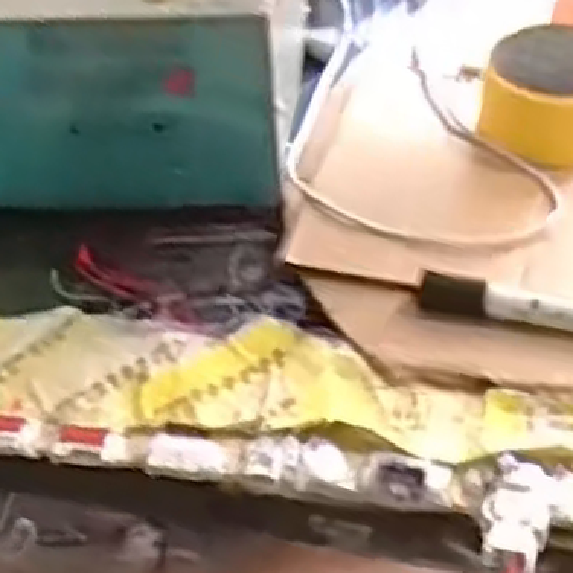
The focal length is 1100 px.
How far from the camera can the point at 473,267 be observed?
0.572 metres

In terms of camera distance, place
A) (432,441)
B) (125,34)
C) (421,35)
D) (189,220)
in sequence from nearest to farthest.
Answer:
(432,441) < (125,34) < (189,220) < (421,35)

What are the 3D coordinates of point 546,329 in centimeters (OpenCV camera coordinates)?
(12.5, 2.2, 53.5)

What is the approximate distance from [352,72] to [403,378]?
0.900 ft

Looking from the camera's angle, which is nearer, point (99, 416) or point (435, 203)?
point (99, 416)

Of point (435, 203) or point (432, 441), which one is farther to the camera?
point (435, 203)

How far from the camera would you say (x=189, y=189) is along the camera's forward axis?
2.169 feet

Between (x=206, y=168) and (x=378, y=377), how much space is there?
18.7 cm

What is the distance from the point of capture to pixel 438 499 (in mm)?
469

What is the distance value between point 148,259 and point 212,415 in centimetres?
14.8

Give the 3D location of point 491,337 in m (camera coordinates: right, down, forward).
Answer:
(0.099, 0.025, 0.535)

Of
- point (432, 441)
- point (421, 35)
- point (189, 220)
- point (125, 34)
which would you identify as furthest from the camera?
point (421, 35)

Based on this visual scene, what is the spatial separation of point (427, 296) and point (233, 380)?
10.4 cm

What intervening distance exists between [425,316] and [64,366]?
181 millimetres

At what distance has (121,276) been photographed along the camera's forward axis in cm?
61.9

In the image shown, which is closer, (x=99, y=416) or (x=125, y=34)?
(x=99, y=416)

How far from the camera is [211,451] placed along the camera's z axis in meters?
0.503

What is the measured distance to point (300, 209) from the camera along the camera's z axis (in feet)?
2.018

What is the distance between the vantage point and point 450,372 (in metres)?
0.517

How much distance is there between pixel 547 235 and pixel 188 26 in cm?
21.4

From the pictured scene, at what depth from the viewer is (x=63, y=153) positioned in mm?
649

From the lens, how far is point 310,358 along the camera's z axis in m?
0.533

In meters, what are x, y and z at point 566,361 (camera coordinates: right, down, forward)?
(0.131, 0.036, 0.518)
